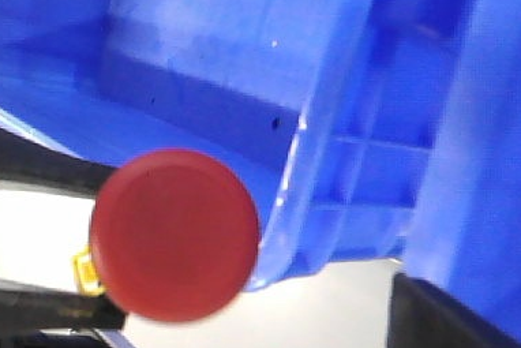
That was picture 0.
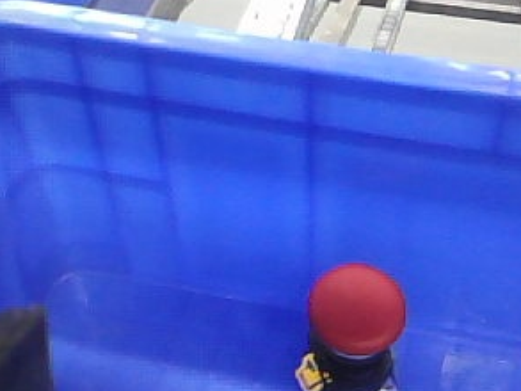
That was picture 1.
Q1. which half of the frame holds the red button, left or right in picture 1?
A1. right

